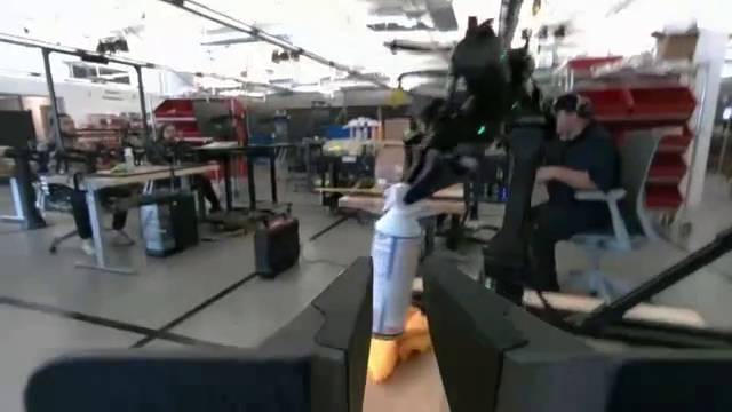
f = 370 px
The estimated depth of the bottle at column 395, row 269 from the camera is 48.5 centimeters.
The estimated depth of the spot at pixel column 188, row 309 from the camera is 243.9 centimeters.
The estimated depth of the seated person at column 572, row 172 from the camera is 211.2 centimeters.
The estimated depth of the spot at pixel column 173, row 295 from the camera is 265.8 centimeters.
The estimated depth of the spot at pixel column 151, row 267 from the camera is 320.3 centimeters.
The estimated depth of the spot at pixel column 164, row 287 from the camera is 279.5 centimeters.
